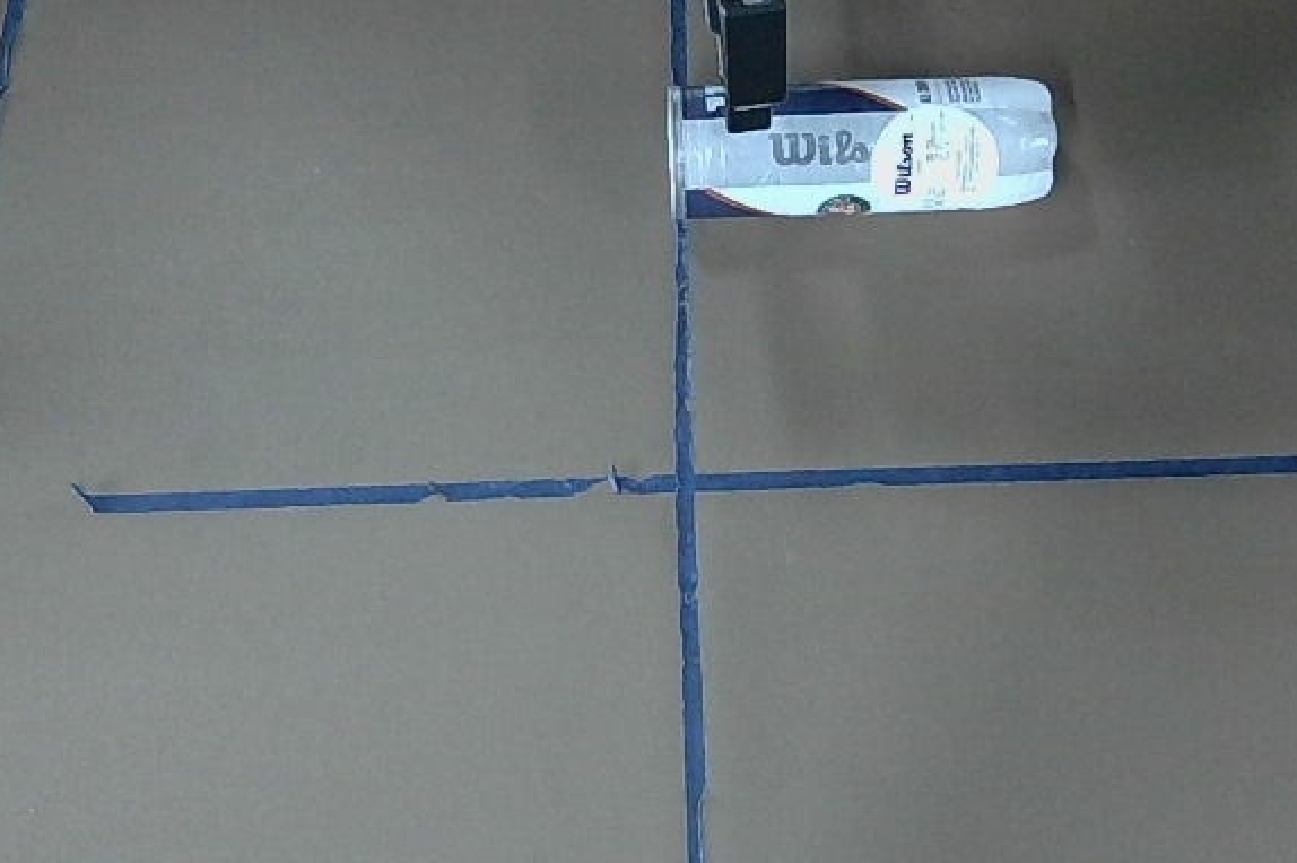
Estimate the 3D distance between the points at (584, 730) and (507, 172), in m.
0.321
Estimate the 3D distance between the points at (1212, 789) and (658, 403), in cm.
34.7
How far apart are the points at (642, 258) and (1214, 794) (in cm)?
41.5
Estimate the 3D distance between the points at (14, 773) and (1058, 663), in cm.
51.9
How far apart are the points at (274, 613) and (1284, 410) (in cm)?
55.2
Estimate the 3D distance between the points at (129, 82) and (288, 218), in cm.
13.5
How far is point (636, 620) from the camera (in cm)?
80.6
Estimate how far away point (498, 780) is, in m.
0.768
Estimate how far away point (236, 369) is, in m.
0.850
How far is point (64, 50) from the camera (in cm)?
92.3
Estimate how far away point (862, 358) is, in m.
0.868
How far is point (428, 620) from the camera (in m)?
0.797
